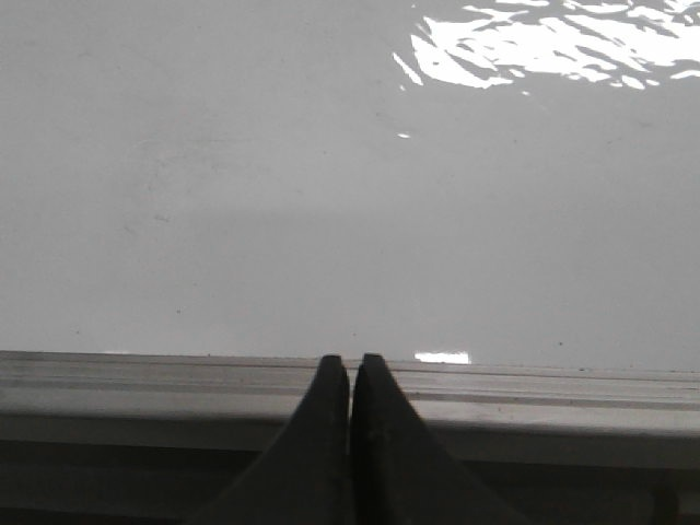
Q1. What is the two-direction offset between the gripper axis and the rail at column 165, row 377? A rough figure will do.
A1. 6 cm to the left / 3 cm down.

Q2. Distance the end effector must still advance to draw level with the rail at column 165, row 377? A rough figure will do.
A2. Approx. 6 cm.

